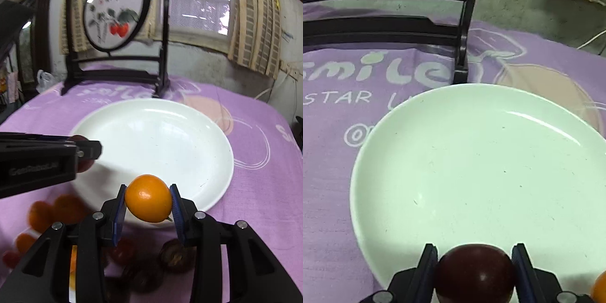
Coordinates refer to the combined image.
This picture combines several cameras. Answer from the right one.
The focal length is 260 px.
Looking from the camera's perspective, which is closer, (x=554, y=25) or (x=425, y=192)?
(x=425, y=192)

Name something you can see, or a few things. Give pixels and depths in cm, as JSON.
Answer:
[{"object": "white plate", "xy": [431, 154], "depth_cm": 22.9}]

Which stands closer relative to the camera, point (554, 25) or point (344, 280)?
point (344, 280)

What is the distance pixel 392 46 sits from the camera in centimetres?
35.5

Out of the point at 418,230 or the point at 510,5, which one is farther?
the point at 510,5

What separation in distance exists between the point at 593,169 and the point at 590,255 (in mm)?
99

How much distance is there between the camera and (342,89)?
27.4 centimetres

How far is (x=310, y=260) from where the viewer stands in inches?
6.03

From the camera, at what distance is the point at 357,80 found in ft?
0.95

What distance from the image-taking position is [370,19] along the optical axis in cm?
31.2

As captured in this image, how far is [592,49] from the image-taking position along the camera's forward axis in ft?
3.05

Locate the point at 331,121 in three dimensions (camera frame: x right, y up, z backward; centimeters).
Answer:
(-12.5, 3.4, -24.0)

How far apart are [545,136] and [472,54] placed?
18.7 cm

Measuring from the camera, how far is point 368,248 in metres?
0.14

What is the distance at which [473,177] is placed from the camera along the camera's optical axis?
0.724ft

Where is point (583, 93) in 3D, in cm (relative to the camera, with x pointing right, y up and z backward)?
(18.6, 9.0, -33.6)

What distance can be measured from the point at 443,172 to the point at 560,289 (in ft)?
0.51

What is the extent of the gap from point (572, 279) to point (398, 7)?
3.237ft
